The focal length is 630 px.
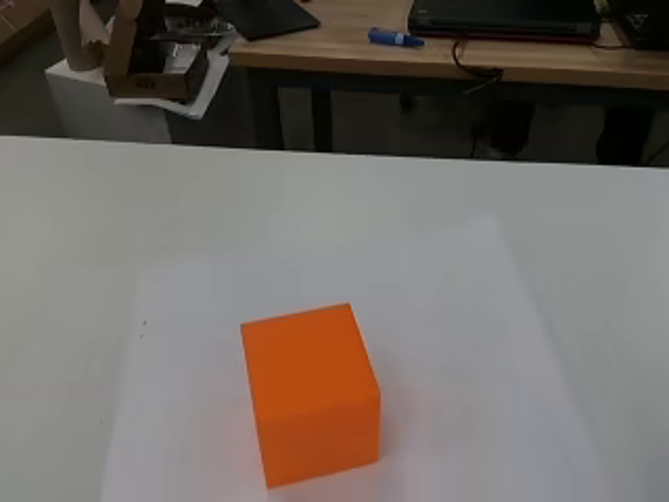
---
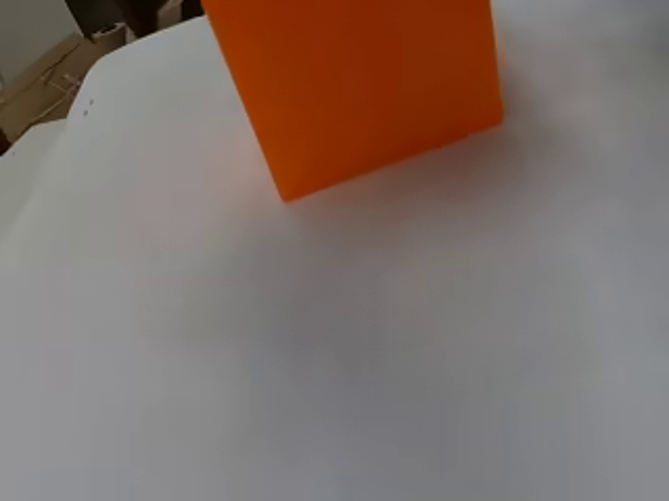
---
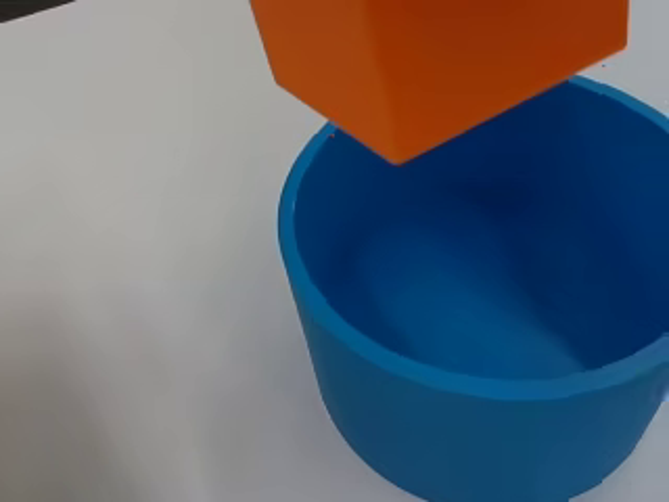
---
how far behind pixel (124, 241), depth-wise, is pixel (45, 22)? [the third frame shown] About 0.18 metres further away.
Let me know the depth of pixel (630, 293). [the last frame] Close to 0.30 metres.
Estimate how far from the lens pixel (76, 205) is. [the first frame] I'd estimate 0.71 metres.
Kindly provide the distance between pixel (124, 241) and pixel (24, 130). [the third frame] Approximately 0.16 metres.
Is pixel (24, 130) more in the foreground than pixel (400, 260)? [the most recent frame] No.
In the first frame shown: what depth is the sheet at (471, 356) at 0.54 metres from the camera.
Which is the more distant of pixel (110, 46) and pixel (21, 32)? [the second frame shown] The farther one is pixel (21, 32).
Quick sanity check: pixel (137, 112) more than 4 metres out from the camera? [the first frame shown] No.
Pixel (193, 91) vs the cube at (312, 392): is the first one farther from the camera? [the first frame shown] Yes.
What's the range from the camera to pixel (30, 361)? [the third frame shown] Around 0.35 metres.
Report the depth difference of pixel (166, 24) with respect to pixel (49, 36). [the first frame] -1.51 metres.
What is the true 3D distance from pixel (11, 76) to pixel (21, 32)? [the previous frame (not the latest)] Close to 0.28 metres.
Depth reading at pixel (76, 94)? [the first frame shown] The depth is 1.68 metres.
